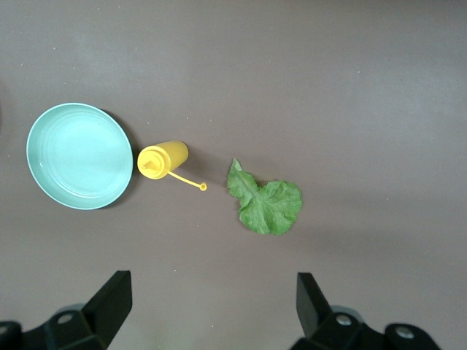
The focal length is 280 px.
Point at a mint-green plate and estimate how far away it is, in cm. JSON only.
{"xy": [79, 155], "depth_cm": 53.7}
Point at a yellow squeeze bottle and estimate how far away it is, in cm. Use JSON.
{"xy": [162, 160], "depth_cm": 38.8}
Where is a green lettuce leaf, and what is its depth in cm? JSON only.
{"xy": [266, 205], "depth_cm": 53.9}
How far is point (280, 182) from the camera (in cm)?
53.2
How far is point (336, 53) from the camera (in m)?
0.493
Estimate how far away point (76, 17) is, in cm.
49.2
